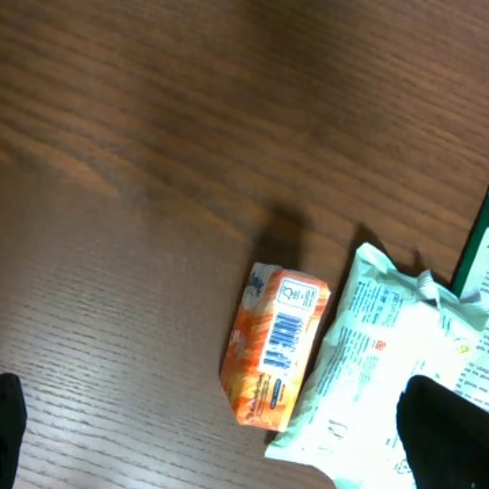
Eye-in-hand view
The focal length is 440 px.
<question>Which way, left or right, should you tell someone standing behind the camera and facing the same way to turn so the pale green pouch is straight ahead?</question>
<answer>right</answer>
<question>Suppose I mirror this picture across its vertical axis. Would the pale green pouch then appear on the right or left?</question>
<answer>left</answer>
